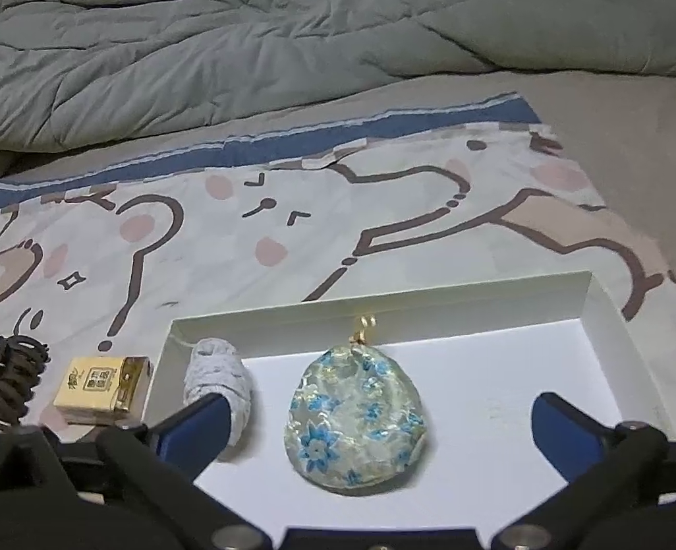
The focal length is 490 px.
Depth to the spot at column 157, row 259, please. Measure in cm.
47.1 centimetres
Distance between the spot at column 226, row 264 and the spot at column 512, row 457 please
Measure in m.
0.307 metres
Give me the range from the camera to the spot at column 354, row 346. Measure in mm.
318 millimetres
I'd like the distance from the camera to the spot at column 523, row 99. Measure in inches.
24.6 inches
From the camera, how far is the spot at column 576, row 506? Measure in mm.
58 millimetres
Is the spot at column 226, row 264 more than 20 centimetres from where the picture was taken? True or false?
true
